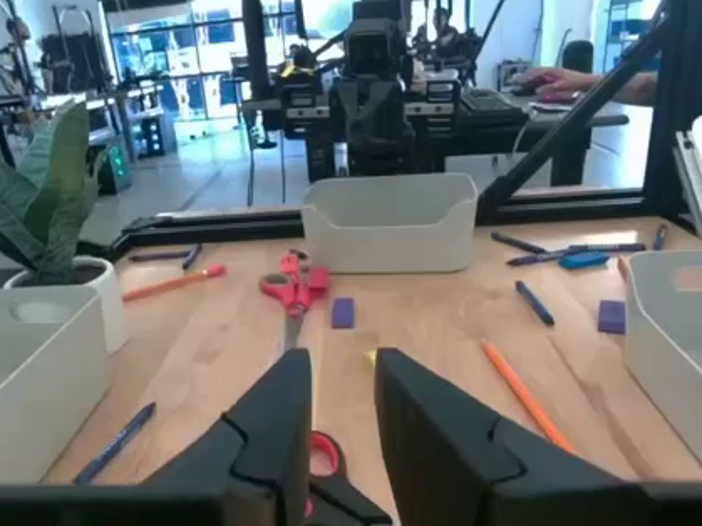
What depth does the camera see the surface at 25,335 at? Round it. Tell me briefly.
The range from the camera to the surface at 25,335 is 42 centimeters.
What depth does the camera see the surface at 582,453 at? Round it. Tell me briefly.
The range from the camera to the surface at 582,453 is 33 centimeters.
What depth does the camera see the surface at 185,389 at? Round it. Tell me briefly.
The range from the camera to the surface at 185,389 is 42 centimeters.
What depth does the camera see the surface at 84,143 at? Round it. Tell me briefly.
The range from the camera to the surface at 84,143 is 43 centimeters.
What depth does the camera see the surface at 480,461 at? Round it. Tell me briefly.
The range from the camera to the surface at 480,461 is 6 centimeters.
What depth does the camera see the surface at 144,307 at? Round it. Tell me briefly.
The range from the camera to the surface at 144,307 is 57 centimeters.
The surface at 340,501 — depth? Round it. Tell me briefly.
Looking through the camera, the surface at 340,501 is about 30 centimeters away.
